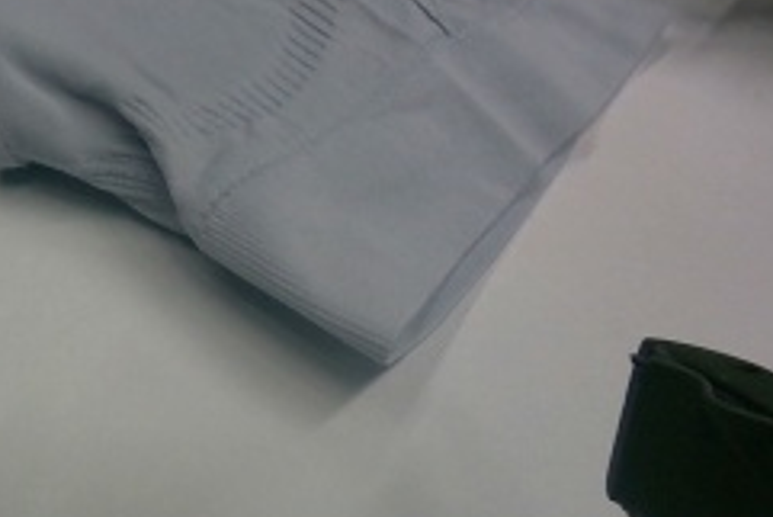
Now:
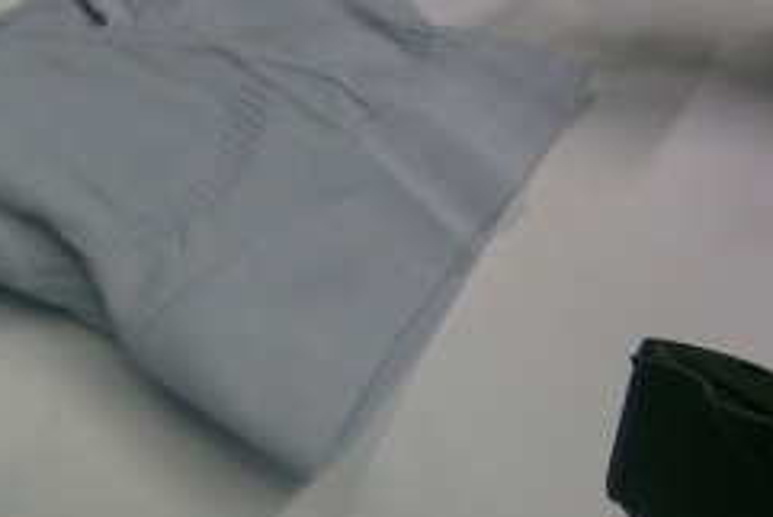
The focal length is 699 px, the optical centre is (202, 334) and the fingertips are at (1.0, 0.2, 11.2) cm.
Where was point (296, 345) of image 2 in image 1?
[364, 240]
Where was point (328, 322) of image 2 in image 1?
[397, 225]
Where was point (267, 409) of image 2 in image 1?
[338, 291]
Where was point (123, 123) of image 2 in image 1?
[186, 21]
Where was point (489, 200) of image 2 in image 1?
[561, 129]
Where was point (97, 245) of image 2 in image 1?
[162, 126]
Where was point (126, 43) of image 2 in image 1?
out of view
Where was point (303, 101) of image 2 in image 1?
[373, 12]
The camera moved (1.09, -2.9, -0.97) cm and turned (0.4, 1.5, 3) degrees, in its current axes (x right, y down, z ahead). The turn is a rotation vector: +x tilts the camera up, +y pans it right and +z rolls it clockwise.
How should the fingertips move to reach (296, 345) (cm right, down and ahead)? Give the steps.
Match in image 1: (364, 240)
Lens distortion: small
Without the rotation = (364, 240) rotated by (-0.4, -1.5, -3) degrees = (340, 238)
Parallax in y = 238 - 345 = -107 px
Pixels from centre = 238 - 334 = -96 px
Depth = (focal length · move down - pixels from centre · move ahead) / parallax = (699 · (-2.9) - (-96) · (-0.97)) / (-107) = (-2027.1 - 93.12) / (-107) = -2120.22 / (-107) = 19.8 cm
Right of the camera = (x - centre x) · depth / focal length = (296 - 202) · 19.8 / 699 = 2.7 cm
Down from the camera = (y - centre y) · depth / focal length = (345 - 334) · 19.8 / 699 = 0.3 cm
Offset = (right, down, depth) - fingertips = (2.7, 0.3, 19.8) - (1.0, 0.2, 11.2) = (1.7, 0.1, 8.6) cm
Between the fingers? no
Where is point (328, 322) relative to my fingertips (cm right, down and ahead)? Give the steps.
Match in image 1: (397, 225)
Lens distortion: small
Without the rotation = (397, 225) rotated by (-0.4, -1.5, -3) degrees = (371, 221)
Parallax in y = 221 - 322 = -101 px
Pixels from centre = 221 - 334 = -113 px
Depth = (focal length · move down - pixels from centre · move ahead) / parallax = (699 · (-2.9) - (-113) · (-0.97)) / (-101) = (-2027.1 - 109.61) / (-101) = -2136.71 / (-101) = 21.2 cm
Right of the camera = (x - centre x) · depth / focal length = (328 - 202) · 21.2 / 699 = 3.8 cm
Down from the camera = (y - centre y) · depth / focal length = (322 - 334) · 21.2 / 699 = -0.4 cm
Offset = (right, down, depth) - fingertips = (3.8, -0.4, 21.2) - (1.0, 0.2, 11.2) = (2.8, -0.6, 10.0) cm
Between the fingers? no
